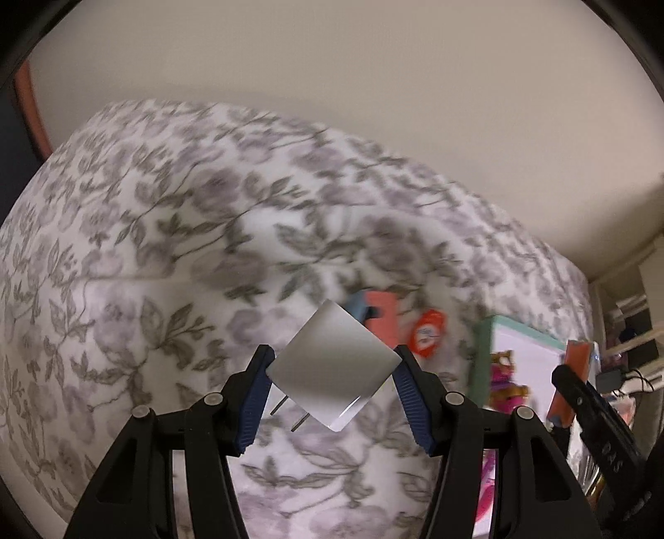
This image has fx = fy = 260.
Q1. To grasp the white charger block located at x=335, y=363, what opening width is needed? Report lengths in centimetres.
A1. 4 centimetres

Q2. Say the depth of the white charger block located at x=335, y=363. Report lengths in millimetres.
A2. 95 millimetres

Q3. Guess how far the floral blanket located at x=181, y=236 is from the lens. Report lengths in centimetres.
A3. 23 centimetres

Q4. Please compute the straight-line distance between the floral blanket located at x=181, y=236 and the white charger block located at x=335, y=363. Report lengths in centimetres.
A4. 23 centimetres

